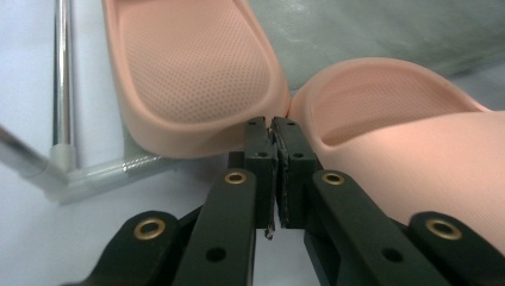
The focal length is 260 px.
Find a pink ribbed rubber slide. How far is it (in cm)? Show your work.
Pixel: (199, 75)
Edges: (116, 84), (276, 58)
Span in the image = √((276 - 116)² + (84 - 58)²) = 162 px
Actual span ≈ 7.9 cm
Distance from the camera = focal length · actual span / span in the image = 260 · 7.9 / 162 = 12.7 cm
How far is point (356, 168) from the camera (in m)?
0.092
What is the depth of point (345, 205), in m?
0.063
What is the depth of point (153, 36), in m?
0.136
